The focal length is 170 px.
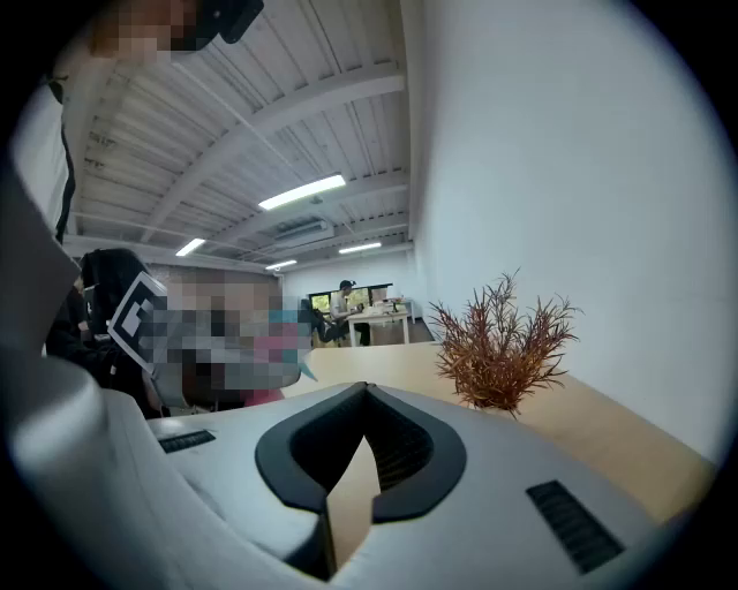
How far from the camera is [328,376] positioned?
2.050ft

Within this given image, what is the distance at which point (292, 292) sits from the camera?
5121 mm

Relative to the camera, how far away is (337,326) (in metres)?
2.794

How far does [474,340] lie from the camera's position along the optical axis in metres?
0.200

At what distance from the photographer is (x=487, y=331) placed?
7.72 inches
